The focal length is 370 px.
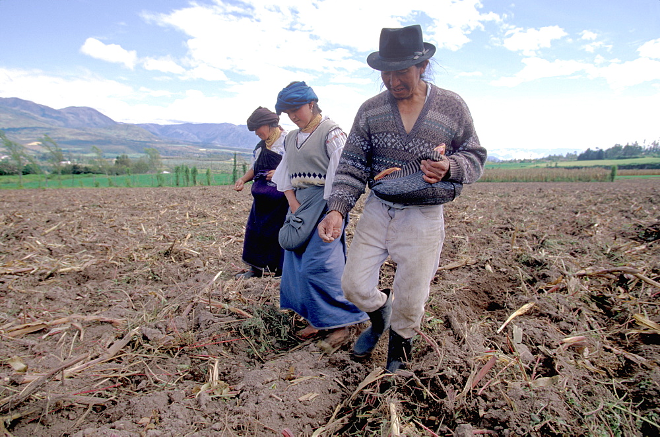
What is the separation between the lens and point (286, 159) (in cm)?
307

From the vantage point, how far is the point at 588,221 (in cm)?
688

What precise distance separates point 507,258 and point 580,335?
6.34ft

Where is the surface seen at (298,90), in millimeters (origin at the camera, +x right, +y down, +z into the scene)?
(-238, -969, 2844)

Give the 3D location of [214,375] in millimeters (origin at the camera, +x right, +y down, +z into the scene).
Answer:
(-707, 963, 2303)

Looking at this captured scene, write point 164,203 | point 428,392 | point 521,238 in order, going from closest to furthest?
point 428,392, point 521,238, point 164,203

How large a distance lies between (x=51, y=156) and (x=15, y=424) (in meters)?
33.4

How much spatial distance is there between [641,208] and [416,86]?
8.84 m

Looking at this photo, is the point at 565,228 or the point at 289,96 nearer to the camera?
the point at 289,96

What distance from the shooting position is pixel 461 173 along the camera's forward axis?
6.59 ft

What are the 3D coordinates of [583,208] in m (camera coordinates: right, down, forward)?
(5.81, -0.22, 8.60)

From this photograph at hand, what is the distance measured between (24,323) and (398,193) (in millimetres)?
3290

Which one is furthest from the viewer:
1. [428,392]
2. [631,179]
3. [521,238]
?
[631,179]

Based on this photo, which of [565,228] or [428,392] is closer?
[428,392]

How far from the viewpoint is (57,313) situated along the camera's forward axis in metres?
3.56

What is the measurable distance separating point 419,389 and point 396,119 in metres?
1.53

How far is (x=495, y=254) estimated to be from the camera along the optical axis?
4715mm

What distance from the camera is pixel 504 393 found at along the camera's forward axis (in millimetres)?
1945

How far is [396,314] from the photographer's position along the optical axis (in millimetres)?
2285

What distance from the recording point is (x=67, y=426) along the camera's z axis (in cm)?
193

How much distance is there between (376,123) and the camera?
224 cm

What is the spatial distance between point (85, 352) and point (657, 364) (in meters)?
3.78

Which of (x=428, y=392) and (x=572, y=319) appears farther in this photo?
(x=572, y=319)
